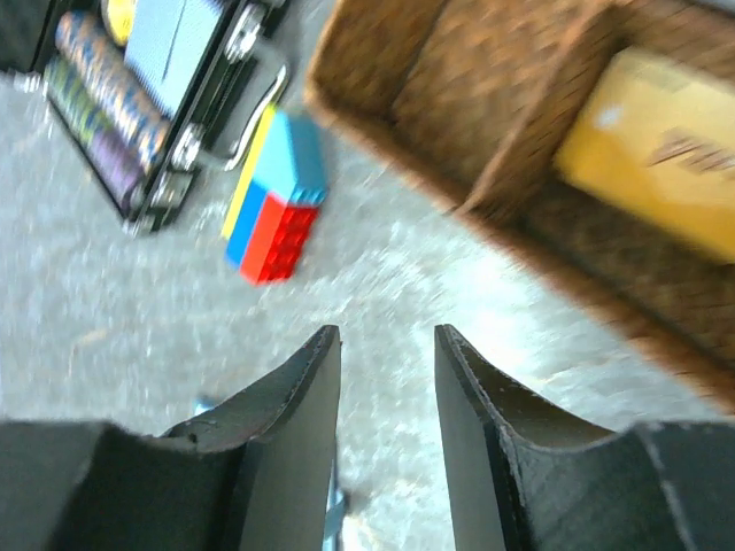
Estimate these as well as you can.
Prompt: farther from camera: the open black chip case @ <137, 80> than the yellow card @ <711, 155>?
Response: Yes.

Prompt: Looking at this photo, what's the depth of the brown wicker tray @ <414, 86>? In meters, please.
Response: 0.295 m.

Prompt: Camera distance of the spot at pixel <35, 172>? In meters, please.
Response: 0.606 m.

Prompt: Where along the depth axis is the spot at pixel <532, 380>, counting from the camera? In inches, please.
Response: 10.6 in.

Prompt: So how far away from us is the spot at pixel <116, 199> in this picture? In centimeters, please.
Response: 43.0 cm.

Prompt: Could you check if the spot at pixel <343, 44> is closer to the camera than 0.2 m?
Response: No.

